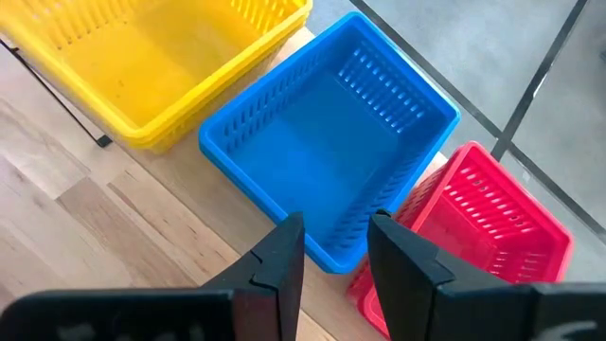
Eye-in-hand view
Question: where's the yellow basket at <143, 58> from the tool tip, lateral vertical and depth
Roughly is fine. Reply in plain English.
Answer: 14 centimetres to the left, 6 centimetres up and 16 centimetres forward to get there.

Question: How far does the camera sit from the blue basket at <321, 152>? Roughly is fine. Reply in plain English.
Answer: I'd say 25 centimetres.

Question: Can you confirm the jaws are lined up with the blue basket at <321, 152> to within 3.1 centimetres?
Answer: yes

